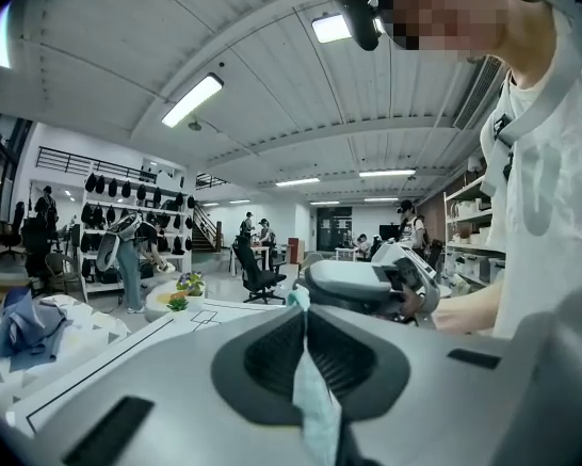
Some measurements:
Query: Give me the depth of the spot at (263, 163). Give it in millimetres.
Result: 3784 millimetres
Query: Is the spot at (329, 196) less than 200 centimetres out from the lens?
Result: no
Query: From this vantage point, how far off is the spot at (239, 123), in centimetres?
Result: 227 centimetres
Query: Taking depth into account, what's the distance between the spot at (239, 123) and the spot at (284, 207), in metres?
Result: 2.81 metres
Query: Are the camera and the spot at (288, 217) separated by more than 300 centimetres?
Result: yes
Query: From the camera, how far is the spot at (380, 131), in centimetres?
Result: 196 centimetres
